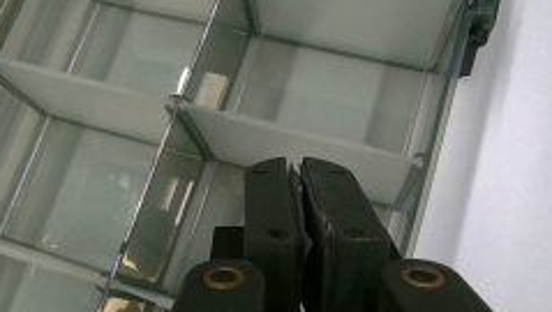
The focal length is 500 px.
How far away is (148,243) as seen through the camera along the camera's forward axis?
13.4 centimetres

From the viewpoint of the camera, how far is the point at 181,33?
186 millimetres

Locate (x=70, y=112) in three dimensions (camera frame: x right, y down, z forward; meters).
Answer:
(-0.068, -0.014, 0.166)

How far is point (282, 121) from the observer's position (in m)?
0.171

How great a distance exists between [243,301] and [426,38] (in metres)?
0.116

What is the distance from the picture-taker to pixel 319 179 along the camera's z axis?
9.8 cm

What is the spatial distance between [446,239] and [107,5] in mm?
147

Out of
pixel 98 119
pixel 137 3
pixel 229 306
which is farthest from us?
pixel 137 3

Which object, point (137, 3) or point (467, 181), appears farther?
point (137, 3)

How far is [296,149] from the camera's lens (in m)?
0.133

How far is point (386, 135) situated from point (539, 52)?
0.190 feet

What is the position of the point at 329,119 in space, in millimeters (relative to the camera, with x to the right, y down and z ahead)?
(17, -12, 169)

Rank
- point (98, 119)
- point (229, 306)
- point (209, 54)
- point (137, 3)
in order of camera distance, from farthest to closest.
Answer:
point (137, 3) → point (98, 119) → point (209, 54) → point (229, 306)

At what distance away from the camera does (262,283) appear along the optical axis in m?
0.070

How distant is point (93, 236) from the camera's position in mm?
163

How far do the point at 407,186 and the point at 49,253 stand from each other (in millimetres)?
115

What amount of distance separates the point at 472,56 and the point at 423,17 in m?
0.021

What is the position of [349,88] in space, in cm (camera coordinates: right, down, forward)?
(2.5, -2.2, 17.2)

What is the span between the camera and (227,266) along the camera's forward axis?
7.3cm

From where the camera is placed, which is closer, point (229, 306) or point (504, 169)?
point (229, 306)

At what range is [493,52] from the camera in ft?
0.565

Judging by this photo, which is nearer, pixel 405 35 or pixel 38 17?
pixel 405 35

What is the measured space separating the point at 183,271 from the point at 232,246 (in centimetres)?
7.4
